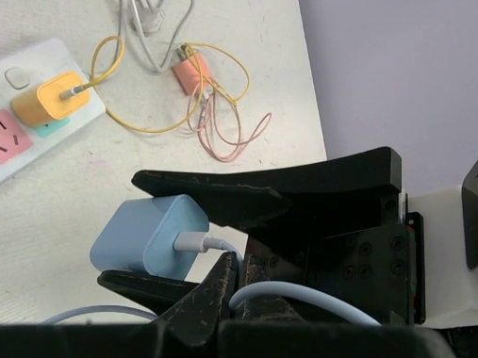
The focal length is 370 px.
Someone who gets it right says the white power strip at <0, 146> is on which side of the gripper in the camera view, right or left?
Left.

Turned upside down, would this picture show the white power strip at <0, 146> on the gripper's right?
Yes.

Which direction, right or left, would you tug the yellow plug at <38, 106> to get it farther from the middle of the image?
Left.

